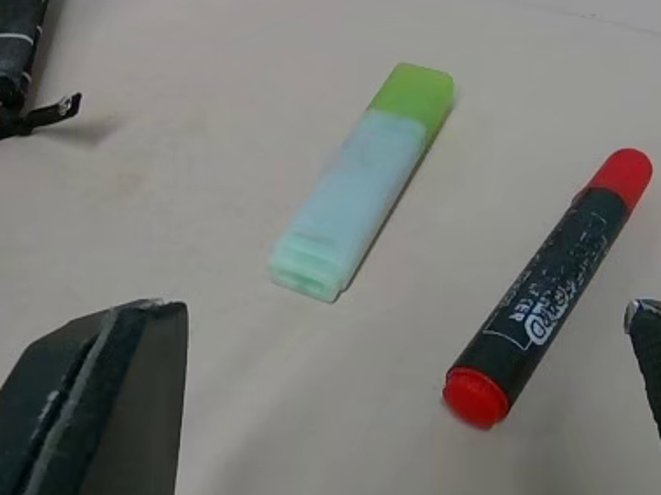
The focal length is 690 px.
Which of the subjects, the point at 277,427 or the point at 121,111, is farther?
the point at 121,111

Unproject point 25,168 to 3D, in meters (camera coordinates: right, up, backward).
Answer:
(-0.113, 0.029, -0.255)

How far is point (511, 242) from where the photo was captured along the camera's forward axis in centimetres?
22.6

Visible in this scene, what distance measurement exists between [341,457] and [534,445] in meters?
0.049

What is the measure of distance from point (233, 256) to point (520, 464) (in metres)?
0.105

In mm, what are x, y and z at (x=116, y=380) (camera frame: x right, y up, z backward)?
(-21, -13, -69)

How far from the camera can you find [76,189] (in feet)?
0.800

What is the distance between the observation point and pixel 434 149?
10.16 inches

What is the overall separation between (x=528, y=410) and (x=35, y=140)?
0.206 meters

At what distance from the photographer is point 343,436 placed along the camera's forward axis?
0.576 feet

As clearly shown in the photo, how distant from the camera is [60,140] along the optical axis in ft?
0.876

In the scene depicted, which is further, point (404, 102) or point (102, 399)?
point (404, 102)

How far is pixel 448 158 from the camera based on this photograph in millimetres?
254

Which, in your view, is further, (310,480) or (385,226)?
(385,226)

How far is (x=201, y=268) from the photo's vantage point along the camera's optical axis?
0.215 m

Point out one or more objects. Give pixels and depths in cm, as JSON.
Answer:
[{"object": "marker", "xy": [551, 285], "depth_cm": 18.9}]

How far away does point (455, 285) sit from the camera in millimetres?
212

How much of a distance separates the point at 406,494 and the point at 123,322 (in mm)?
108
